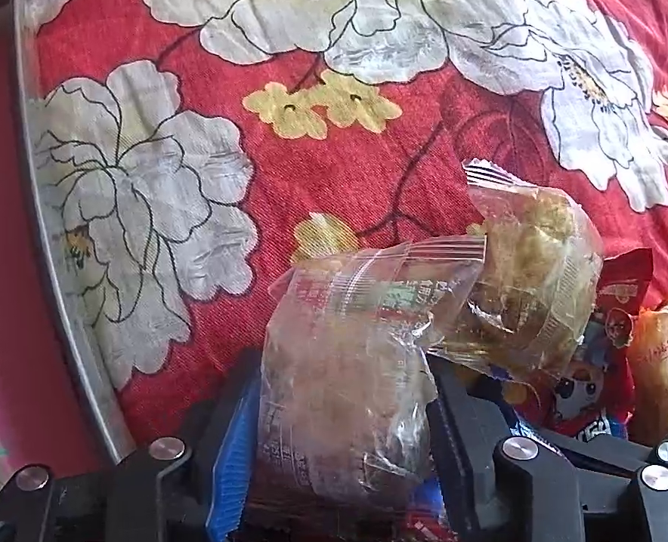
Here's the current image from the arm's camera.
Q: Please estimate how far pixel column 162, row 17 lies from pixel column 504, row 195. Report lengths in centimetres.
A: 14.2 cm
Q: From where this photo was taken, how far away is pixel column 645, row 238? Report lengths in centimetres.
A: 17.2 cm
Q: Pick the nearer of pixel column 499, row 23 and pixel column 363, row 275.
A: pixel column 363, row 275
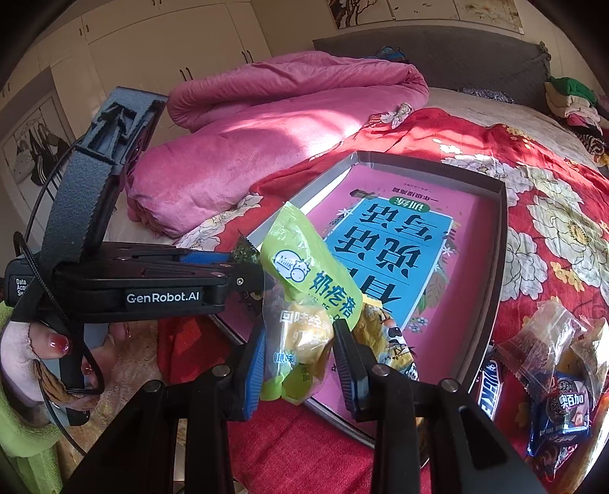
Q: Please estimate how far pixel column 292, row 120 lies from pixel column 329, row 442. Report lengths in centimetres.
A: 49.6 cm
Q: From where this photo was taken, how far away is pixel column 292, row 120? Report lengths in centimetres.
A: 40.2 cm
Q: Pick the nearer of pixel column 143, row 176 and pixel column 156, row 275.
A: pixel column 156, row 275
